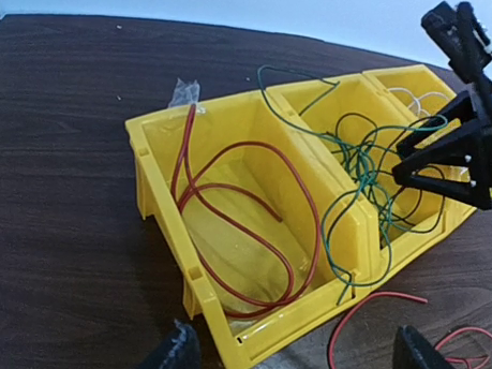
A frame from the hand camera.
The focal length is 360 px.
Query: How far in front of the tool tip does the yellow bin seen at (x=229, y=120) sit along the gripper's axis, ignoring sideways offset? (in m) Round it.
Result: Close to 0.21 m.
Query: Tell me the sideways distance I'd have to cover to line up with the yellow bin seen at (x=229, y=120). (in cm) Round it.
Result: Looks like 5 cm left.
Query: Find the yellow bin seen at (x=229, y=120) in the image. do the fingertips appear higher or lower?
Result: The fingertips are lower in the image.
